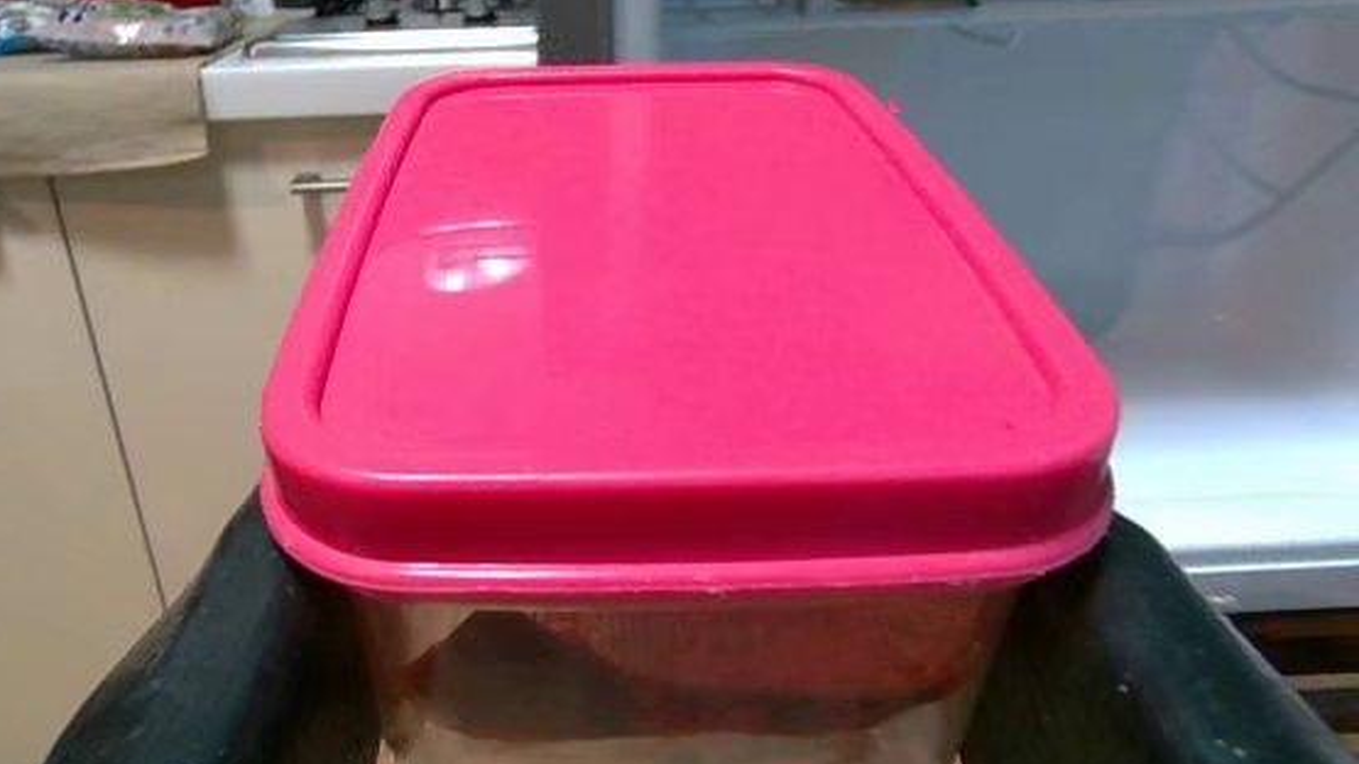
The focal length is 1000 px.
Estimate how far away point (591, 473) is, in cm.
6.3
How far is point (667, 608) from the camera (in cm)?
6.5
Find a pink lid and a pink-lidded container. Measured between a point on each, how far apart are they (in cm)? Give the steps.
Pink lid: at (642, 331), depth ≈ 7.9 cm
Pink-lidded container: at (686, 434), depth ≈ 6.6 cm
Offset in the image plane ≈ 0.8 cm
Depth offset = 7.9 - 6.6 = 1.3 cm
Distance = sqrt(offset in the image plane^2 + depth offset^2) = sqrt(0.8^2 + 1.3^2) = 1.5 cm
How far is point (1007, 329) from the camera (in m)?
0.08
